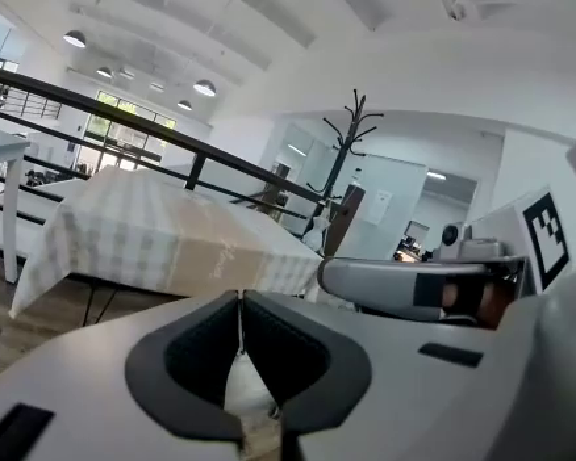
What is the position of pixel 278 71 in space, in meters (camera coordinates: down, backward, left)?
(-3.305, -3.390, 0.047)

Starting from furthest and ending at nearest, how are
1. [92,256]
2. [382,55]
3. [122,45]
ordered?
[122,45]
[382,55]
[92,256]

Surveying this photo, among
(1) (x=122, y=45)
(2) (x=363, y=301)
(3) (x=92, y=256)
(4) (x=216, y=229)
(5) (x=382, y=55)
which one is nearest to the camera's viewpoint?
(2) (x=363, y=301)

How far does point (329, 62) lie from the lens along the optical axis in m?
2.592

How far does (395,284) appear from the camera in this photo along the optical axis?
4.59 inches

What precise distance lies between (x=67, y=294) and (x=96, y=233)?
0.795 m

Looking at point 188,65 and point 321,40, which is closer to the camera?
point 321,40

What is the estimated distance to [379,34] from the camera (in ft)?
6.501

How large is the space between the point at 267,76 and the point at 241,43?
92.7 cm

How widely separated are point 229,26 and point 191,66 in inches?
73.08

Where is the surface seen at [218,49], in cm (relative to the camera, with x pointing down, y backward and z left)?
(-393.8, -303.8, 130.4)

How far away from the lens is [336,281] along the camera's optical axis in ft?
0.440

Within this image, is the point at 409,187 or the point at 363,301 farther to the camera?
the point at 409,187

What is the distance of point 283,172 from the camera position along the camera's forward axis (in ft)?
10.266

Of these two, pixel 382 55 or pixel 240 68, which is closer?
pixel 382 55

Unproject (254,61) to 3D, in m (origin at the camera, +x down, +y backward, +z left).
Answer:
(-3.624, -3.296, 0.542)

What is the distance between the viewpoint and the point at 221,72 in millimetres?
3890

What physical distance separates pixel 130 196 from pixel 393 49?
3295 millimetres

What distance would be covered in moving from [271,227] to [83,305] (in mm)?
1092

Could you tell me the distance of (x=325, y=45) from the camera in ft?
8.546

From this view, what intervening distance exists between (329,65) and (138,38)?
4447 mm

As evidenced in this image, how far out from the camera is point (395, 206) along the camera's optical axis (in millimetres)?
3619

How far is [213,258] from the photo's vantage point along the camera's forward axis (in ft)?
1.905
